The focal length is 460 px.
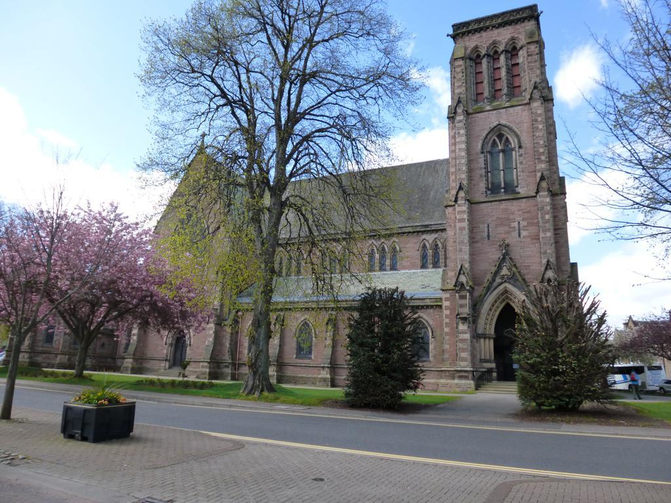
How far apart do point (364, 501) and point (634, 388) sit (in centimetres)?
2795

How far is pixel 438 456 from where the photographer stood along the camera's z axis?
841 centimetres

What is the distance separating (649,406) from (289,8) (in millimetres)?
22579

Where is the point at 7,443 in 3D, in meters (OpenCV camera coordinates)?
(-5.82, 3.40, 8.09)

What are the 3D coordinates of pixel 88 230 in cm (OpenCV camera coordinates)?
(-1390, -120, 2561)

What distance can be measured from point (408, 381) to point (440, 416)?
2062mm

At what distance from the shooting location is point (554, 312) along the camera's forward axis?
15.6 m

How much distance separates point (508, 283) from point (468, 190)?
625 cm

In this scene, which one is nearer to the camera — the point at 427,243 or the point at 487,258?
the point at 487,258

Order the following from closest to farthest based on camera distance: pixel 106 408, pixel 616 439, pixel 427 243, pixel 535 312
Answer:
pixel 106 408
pixel 616 439
pixel 535 312
pixel 427 243

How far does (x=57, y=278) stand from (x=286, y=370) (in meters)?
15.2

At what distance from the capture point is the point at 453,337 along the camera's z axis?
26125mm

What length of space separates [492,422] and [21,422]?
12427mm

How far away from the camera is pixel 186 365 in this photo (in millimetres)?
25938

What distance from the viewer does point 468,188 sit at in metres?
28.1

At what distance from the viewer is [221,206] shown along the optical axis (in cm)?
1811

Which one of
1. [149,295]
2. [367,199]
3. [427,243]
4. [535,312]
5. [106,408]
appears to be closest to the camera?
[106,408]

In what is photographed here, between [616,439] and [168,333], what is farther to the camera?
[168,333]

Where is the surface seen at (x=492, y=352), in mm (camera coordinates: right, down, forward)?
(9036, 5829, 26234)

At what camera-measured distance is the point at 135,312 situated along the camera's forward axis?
2608cm

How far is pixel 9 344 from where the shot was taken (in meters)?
34.0

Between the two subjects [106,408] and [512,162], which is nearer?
[106,408]

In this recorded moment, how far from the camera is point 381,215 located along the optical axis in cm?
1902
